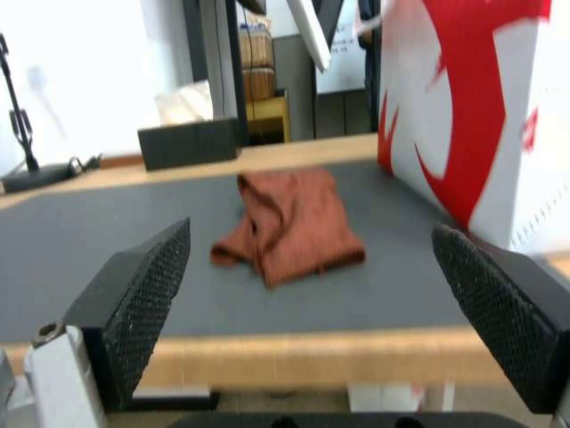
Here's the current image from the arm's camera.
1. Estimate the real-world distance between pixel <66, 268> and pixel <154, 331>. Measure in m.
0.282
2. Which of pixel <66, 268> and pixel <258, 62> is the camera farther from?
pixel <258, 62>
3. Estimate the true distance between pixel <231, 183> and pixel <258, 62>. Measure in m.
1.968
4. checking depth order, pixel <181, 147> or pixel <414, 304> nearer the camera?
pixel <414, 304>
